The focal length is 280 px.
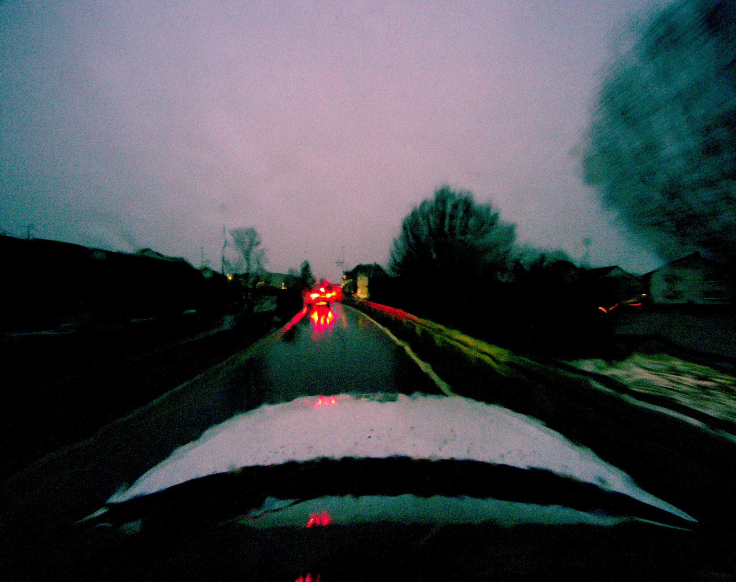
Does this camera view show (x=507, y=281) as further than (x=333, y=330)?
No

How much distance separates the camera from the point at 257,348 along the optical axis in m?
7.10

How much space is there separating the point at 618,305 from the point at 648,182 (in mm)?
14751

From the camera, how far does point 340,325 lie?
4236cm

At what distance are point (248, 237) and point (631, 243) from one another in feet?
34.0

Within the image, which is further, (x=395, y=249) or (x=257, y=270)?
(x=395, y=249)

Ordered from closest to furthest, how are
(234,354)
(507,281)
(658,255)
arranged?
(658,255)
(234,354)
(507,281)

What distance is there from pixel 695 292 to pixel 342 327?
40.2 m

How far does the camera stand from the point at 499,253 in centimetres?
1391

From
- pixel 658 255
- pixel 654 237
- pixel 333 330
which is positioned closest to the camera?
pixel 654 237

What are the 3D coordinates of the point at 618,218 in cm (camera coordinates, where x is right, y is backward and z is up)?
(341, -382, 97)

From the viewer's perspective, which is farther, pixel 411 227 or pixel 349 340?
pixel 349 340

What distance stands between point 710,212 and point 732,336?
180cm

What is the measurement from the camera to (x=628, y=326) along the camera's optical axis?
1634cm

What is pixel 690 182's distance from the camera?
3.56 metres

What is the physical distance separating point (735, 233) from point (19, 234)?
702 inches

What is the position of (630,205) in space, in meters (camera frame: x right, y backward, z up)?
(3.70, -3.96, 1.18)

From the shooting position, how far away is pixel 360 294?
22970 mm

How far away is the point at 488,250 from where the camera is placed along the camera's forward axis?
12789mm

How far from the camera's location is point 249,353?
6463 millimetres

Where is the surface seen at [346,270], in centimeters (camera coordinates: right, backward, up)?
(-416, -4255, 293)

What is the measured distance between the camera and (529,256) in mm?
22345

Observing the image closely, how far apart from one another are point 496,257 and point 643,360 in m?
9.24
